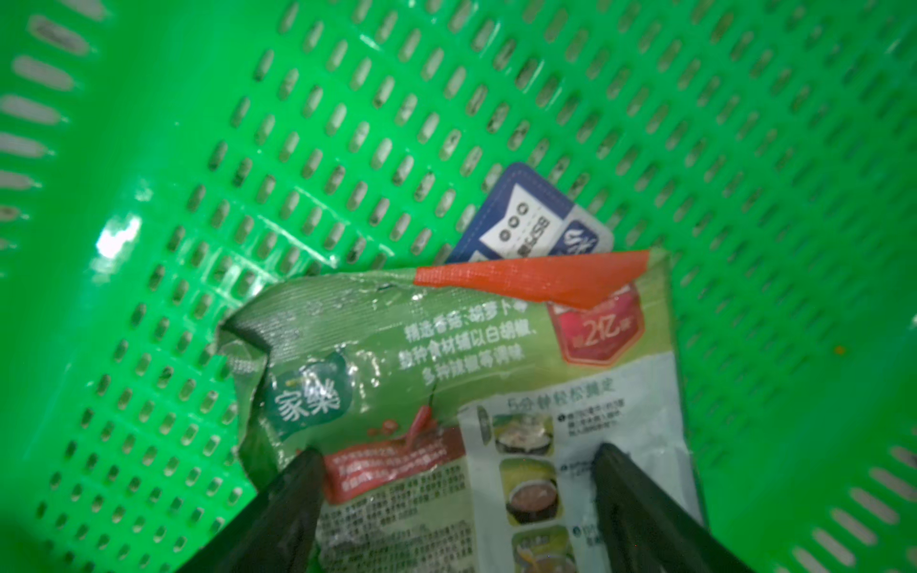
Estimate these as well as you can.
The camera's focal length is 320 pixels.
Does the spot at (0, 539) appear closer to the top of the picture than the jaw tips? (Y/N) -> N.
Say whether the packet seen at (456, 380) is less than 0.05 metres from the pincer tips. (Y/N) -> Y.
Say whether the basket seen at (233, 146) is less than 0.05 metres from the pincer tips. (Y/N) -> N.
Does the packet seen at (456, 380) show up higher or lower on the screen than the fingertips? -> Higher.
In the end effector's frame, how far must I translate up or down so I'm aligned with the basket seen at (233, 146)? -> 0.080 metres up.
